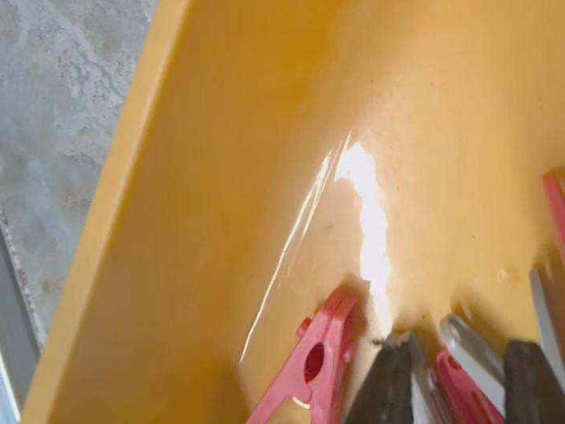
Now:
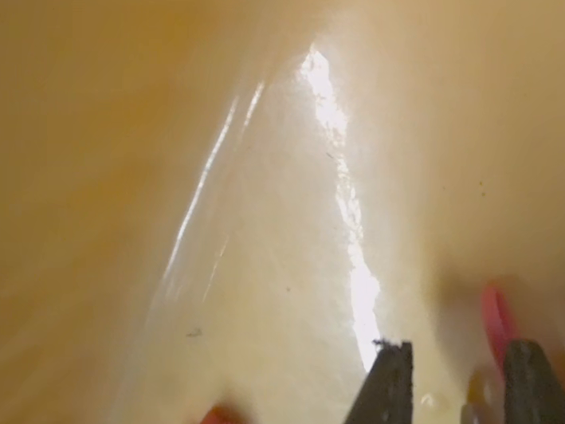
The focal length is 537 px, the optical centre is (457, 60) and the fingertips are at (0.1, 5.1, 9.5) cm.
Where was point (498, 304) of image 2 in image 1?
[555, 190]
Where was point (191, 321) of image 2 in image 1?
[325, 217]
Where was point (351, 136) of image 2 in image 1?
[445, 69]
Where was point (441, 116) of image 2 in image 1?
[509, 51]
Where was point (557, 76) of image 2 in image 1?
out of view
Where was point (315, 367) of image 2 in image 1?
[418, 249]
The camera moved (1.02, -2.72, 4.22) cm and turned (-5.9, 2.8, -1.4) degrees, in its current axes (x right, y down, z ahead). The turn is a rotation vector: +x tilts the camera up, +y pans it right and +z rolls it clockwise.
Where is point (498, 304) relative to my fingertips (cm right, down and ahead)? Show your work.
In image 1: (555, 190)
Lens distortion: small
With the camera's turn undone = (555, 190) rotated by (5.9, -2.8, 1.4) degrees = (524, 134)
Parallax in y = 134 - 304 = -170 px
Pixels from centre = 134 - 60 = 74 px
Depth = (focal length * move down - pixels from centre * move ahead) / parallax = (537 * (-2.72) - 74 * 4.22) / (-170) = (-1460.64 - 312.28) / (-170) = -1772.92 / (-170) = 10.4 cm
Right of the camera: about 0.8 cm
Down from the camera: about 4.4 cm
Offset = (right, down, depth) - fingertips = (0.8, 4.4, 10.4) - (0.1, 5.1, 9.5) = (0.7, -0.7, 0.9) cm
Would closing now pinch that exact spot? maybe
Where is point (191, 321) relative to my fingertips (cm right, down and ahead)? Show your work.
In image 1: (325, 217)
Lens distortion: small
With the camera's turn undone = (325, 217) rotated by (5.9, -2.8, 1.4) degrees = (297, 157)
Parallax in y = 157 - 321 = -164 px
Pixels from centre = 157 - 60 = 97 px
Depth = (focal length * move down - pixels from centre * move ahead) / parallax = (537 * (-2.72) - 97 * 4.22) / (-164) = (-1460.64 - 409.34) / (-164) = -1869.98 / (-164) = 11.4 cm
Right of the camera: about -5.6 cm
Down from the camera: about 5.1 cm
Offset = (right, down, depth) - fingertips = (-5.6, 5.1, 11.4) - (0.1, 5.1, 9.5) = (-5.7, 0.0, 1.9) cm
Would closing now pinch that exact spot? no
